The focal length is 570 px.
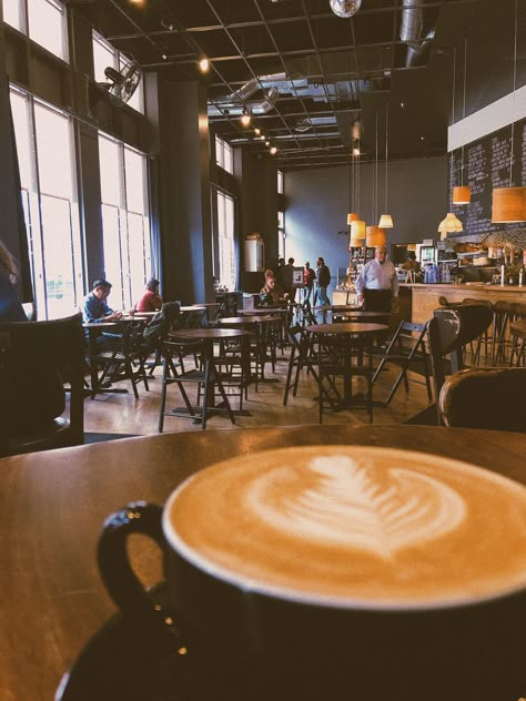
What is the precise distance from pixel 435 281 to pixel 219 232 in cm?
746

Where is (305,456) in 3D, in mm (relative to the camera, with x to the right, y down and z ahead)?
(33, 82, 440)

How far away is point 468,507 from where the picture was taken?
1.13 ft

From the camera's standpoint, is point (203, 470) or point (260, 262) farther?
point (260, 262)

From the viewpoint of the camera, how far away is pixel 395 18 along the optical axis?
7570 mm

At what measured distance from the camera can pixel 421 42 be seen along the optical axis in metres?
8.23

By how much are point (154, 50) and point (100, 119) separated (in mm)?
1841

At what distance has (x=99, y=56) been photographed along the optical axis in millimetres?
8656

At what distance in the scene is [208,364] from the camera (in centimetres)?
439

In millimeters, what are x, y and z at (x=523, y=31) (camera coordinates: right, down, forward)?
(3125, -3832, 6859)

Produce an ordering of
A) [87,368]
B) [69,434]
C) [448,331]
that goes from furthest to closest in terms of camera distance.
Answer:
[87,368], [448,331], [69,434]

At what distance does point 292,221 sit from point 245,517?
18.3 m

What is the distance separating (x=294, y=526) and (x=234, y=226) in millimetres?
15762

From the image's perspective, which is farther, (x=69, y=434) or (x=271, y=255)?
(x=271, y=255)

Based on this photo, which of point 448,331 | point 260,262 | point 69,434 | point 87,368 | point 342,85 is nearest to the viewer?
point 69,434

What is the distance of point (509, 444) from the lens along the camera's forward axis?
2.45ft

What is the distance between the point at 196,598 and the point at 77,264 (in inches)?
321

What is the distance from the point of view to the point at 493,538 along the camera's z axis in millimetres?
303

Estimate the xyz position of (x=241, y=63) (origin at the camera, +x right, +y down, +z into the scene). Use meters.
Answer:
(-0.39, -5.17, 10.30)

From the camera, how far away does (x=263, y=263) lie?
16094mm

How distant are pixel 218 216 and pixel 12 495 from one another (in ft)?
43.9

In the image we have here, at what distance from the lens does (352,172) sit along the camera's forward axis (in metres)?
17.4

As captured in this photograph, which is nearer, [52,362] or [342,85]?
[52,362]
